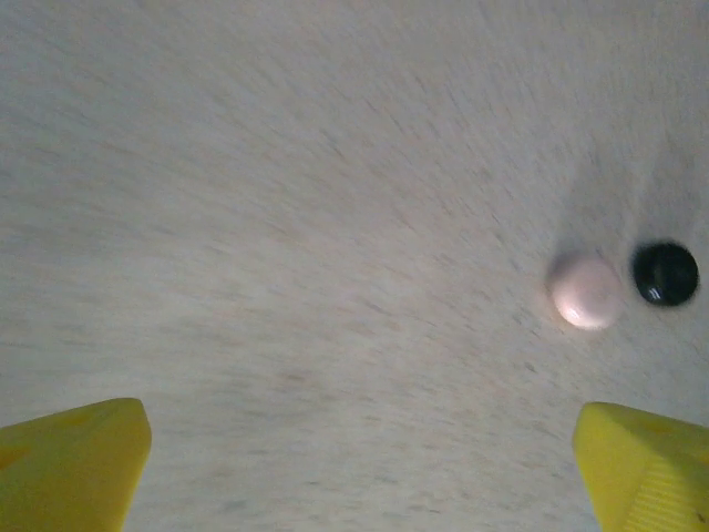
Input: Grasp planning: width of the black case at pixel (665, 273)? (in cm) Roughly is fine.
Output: 4 cm
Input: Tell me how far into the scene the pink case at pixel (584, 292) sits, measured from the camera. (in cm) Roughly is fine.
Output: 27 cm
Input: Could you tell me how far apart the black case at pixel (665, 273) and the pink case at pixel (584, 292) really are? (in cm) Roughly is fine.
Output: 7 cm
